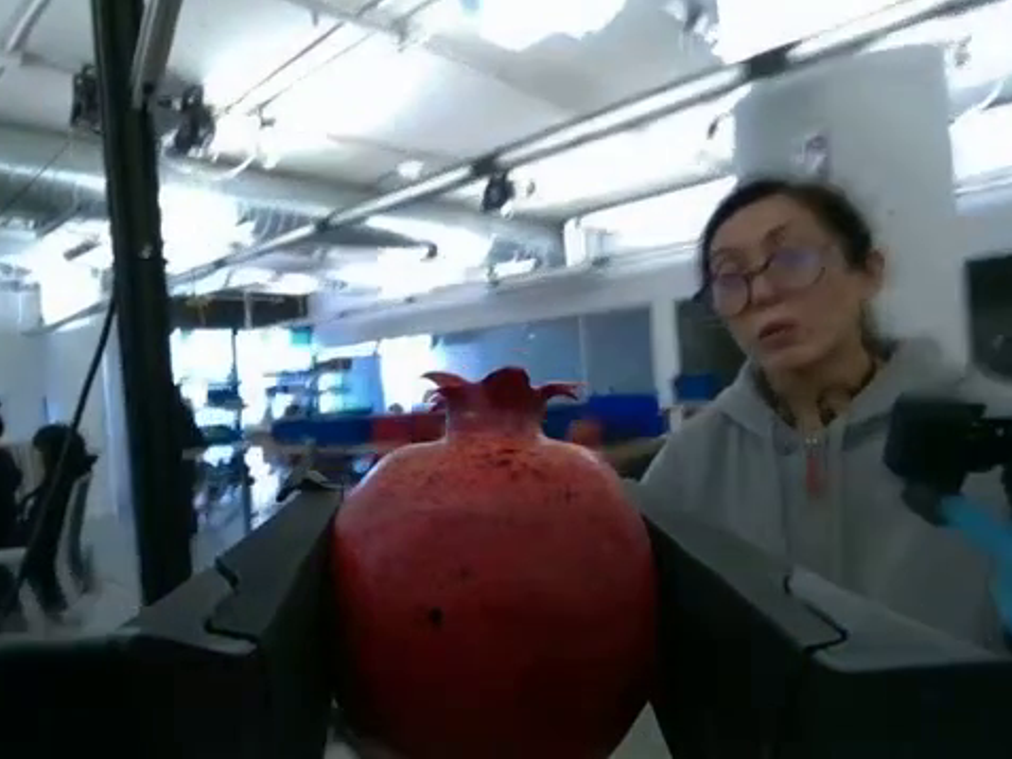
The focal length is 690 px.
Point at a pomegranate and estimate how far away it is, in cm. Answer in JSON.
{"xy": [495, 569], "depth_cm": 7.9}
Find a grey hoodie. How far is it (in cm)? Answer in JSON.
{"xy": [836, 484], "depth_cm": 62.7}
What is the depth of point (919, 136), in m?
2.662
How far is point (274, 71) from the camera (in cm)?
374.0
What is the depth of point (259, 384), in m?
5.220
